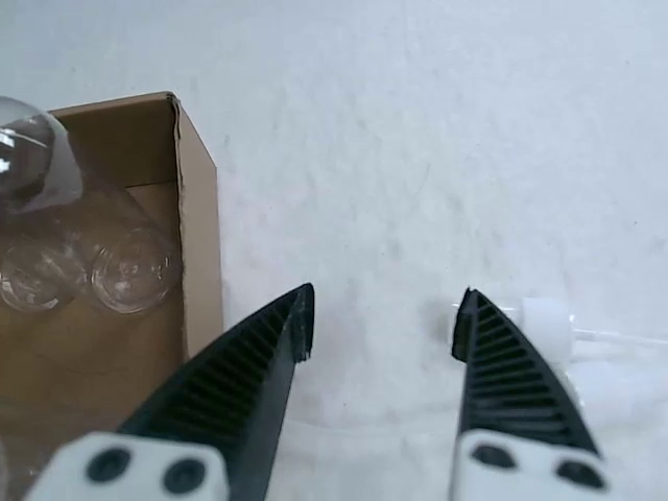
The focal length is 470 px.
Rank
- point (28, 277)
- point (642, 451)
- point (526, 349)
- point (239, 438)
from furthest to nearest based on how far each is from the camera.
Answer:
point (28, 277) → point (642, 451) → point (526, 349) → point (239, 438)

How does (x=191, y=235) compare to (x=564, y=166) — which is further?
(x=564, y=166)

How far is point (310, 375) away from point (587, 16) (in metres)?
0.237

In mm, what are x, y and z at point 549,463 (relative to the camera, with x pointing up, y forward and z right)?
(-34, 76, 33)

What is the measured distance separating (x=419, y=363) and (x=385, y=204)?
0.073 meters

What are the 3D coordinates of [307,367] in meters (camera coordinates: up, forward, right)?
(-0.047, 0.187, -0.016)

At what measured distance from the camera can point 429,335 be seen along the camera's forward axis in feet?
0.623

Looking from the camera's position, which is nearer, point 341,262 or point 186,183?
point 186,183

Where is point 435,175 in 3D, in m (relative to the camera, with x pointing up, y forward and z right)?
(0.035, 0.219, 0.041)

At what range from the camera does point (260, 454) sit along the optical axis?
0.313ft

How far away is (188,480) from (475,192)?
0.579ft

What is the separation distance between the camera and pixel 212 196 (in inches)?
8.19

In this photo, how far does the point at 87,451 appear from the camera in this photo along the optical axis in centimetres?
7.3

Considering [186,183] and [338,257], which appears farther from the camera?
[338,257]

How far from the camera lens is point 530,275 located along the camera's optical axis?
7.74 inches

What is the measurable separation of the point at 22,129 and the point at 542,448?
0.137 meters

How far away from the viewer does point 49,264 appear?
0.679 feet

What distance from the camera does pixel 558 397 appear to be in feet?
0.303

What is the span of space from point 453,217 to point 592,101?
0.095 metres

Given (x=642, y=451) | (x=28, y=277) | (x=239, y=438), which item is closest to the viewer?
(x=239, y=438)

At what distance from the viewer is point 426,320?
0.630ft

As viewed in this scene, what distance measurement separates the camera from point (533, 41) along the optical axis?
0.248 metres

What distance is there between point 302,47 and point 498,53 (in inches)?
4.10
